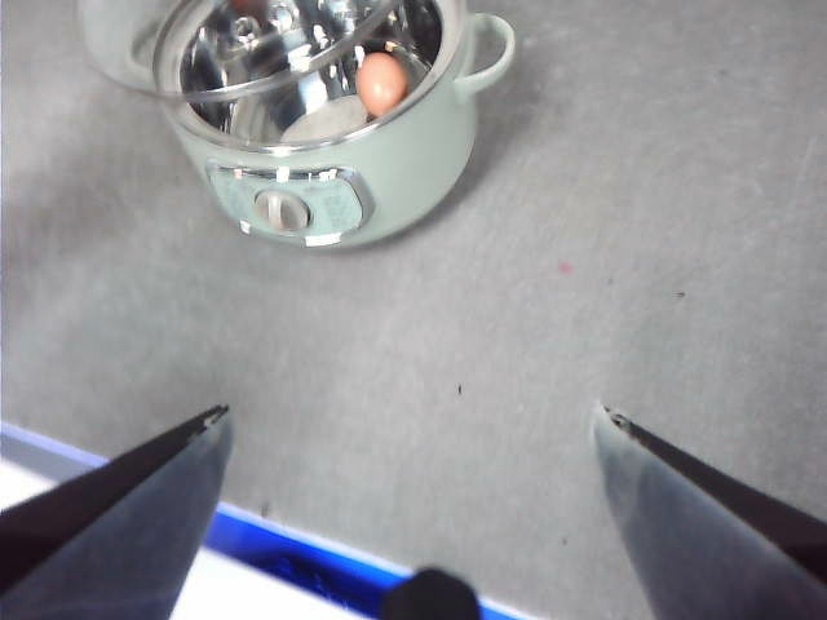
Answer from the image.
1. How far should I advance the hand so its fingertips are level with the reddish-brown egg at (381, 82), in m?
0.387 m.
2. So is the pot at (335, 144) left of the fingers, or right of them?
Left.
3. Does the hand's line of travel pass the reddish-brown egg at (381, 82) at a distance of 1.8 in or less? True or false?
False.
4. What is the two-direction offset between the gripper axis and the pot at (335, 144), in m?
Left: 0.057 m, up: 0.035 m.
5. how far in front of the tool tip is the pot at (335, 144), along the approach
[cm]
28.0 cm.
